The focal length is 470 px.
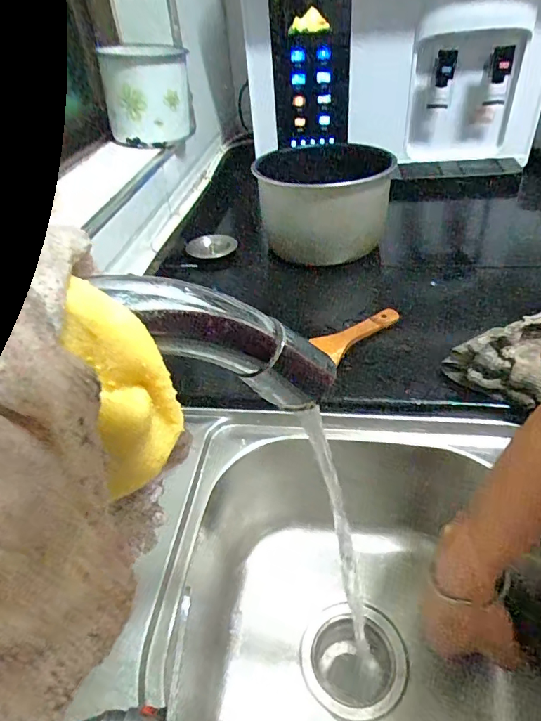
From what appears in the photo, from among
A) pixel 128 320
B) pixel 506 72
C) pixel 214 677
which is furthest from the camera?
pixel 506 72

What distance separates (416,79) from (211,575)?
913 mm

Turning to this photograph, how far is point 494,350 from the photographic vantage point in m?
0.464

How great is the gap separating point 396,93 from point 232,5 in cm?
34.6

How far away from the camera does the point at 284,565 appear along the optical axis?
56.4 cm

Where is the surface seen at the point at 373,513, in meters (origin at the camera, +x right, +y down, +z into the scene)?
(0.124, 0.184, 0.565)

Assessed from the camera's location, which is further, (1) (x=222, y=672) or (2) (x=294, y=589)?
(2) (x=294, y=589)

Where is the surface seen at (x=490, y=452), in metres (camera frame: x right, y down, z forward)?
(0.225, 0.094, 0.480)

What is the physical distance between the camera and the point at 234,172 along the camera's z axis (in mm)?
1043

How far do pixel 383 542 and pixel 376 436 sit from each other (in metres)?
0.147

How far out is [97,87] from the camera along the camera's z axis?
680 mm

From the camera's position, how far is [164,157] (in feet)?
2.452

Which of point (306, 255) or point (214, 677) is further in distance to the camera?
point (306, 255)

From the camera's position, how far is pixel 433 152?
3.369 ft

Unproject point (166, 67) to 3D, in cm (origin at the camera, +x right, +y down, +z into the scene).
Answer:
(-15.3, -42.9, 68.7)

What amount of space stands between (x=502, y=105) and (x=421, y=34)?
21.4cm

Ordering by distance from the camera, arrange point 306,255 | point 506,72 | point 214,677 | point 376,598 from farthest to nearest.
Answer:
point 506,72, point 306,255, point 376,598, point 214,677

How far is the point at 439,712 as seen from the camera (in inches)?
17.75

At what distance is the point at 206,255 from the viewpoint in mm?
759

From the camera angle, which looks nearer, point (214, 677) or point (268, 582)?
point (214, 677)

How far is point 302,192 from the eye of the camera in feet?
2.043

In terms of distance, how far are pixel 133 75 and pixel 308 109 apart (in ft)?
1.314

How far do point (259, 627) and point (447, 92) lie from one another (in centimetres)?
93.1
